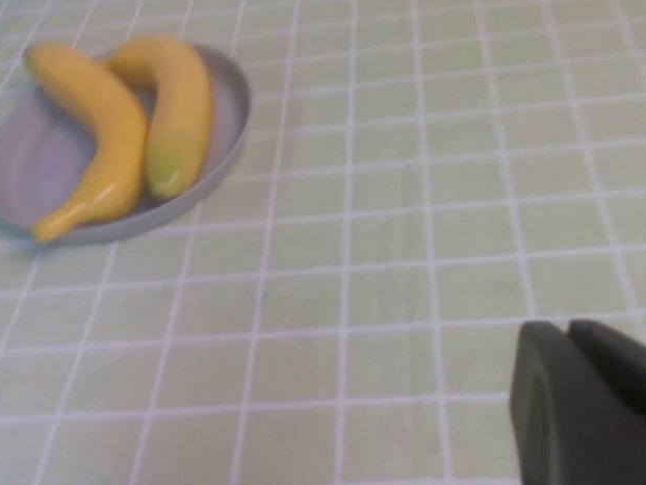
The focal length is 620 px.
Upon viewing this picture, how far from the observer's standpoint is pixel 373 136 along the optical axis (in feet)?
1.40

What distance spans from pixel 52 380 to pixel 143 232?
0.10 meters

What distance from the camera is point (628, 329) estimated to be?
1.037ft

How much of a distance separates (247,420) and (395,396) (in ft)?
0.24

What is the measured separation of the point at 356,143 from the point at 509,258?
0.437 ft

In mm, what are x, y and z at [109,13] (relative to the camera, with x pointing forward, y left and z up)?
(566, 191, 206)

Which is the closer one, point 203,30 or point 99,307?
point 99,307

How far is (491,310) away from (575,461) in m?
0.26

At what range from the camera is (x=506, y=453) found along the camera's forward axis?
0.28 m

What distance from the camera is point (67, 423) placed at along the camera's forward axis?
31.0 centimetres

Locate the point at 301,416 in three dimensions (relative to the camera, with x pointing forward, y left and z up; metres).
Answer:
(0.301, 0.011, -0.084)

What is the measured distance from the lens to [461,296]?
338mm

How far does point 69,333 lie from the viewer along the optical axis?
0.35 meters

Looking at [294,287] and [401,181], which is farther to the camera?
[401,181]

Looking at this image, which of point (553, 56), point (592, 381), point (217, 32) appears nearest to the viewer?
point (592, 381)

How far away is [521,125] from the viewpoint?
418 millimetres

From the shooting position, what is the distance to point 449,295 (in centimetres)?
33.9

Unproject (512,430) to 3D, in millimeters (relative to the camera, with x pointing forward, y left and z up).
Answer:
(288, -87, -86)

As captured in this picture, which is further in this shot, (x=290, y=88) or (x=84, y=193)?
(x=290, y=88)

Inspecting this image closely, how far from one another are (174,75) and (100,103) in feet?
0.17

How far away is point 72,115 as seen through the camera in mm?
444

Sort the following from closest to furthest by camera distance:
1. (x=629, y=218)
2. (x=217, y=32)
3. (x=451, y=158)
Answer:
(x=629, y=218) → (x=451, y=158) → (x=217, y=32)

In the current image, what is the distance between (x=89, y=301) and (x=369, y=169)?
189 mm
